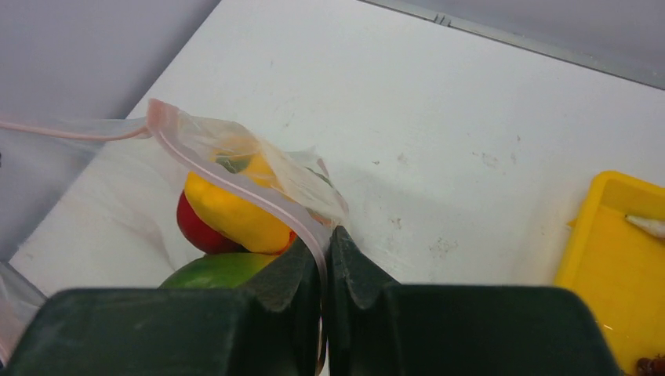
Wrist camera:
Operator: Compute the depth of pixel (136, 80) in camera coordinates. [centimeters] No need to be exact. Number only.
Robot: 62
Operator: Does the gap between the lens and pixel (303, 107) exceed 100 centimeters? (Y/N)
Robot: N.
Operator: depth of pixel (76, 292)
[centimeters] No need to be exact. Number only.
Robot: 3
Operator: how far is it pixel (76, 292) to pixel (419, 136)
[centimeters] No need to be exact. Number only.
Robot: 51
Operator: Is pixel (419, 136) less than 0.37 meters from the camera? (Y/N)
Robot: N.
